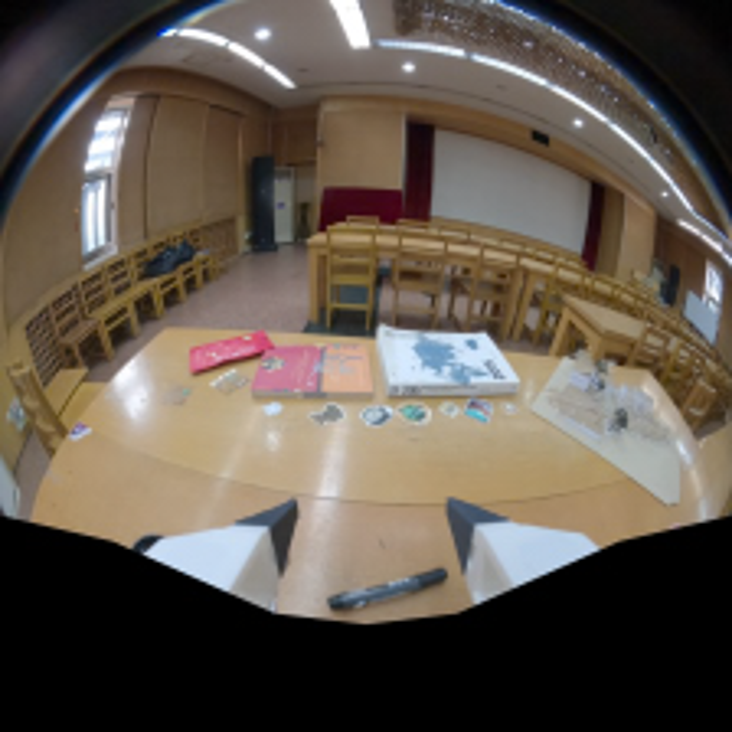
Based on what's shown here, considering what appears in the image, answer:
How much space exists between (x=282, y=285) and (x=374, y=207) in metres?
2.964

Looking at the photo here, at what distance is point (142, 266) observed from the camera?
2.524 meters

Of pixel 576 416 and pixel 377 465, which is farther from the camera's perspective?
pixel 576 416

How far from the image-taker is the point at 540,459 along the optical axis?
405mm

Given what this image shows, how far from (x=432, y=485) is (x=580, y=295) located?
256.8cm

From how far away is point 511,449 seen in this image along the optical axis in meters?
0.426

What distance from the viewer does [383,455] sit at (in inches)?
16.36

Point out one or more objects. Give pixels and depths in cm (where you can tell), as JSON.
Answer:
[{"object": "white printed sheet", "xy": [442, 361], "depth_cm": 58.5}, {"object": "wooden table", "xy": [197, 459], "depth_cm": 37.4}, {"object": "clear plastic sheet", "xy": [612, 416]}, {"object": "black marker", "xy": [387, 589], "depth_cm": 23.3}, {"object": "red booklet", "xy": [230, 348], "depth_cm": 62.8}]

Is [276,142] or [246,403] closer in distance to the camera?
[246,403]

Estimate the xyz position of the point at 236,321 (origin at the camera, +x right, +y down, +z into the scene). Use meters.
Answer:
(-1.232, -0.440, 2.508)

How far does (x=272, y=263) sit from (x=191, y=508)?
4762 mm

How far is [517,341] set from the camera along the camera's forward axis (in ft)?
7.841

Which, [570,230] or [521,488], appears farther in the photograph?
[570,230]

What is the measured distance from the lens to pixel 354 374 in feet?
1.832

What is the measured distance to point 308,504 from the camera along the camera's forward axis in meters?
0.338

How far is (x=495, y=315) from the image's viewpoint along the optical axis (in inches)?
102.88

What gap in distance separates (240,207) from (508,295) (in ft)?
16.169

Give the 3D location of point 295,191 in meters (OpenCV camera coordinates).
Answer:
(-1.537, -3.868, 5.236)
